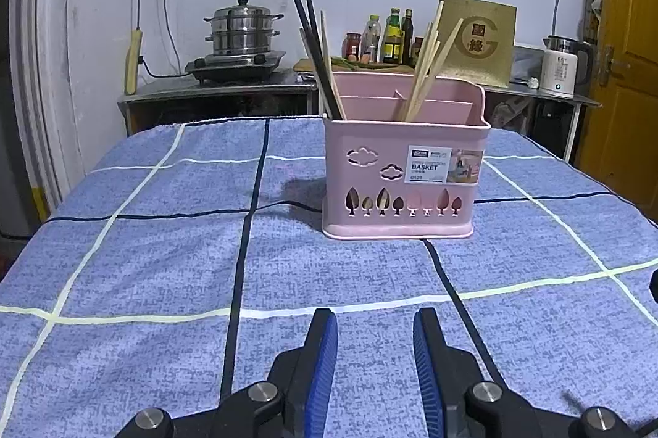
Query: How wide is the pink basket from the gripper's point of view? A rough figure will do.
Result: 14 cm
Query: depth from camera for the pink basket
A rough figure will do.
Result: 33 cm
Query: depth from camera for the blue checked cloth
A rough figure will do.
Result: 31 cm
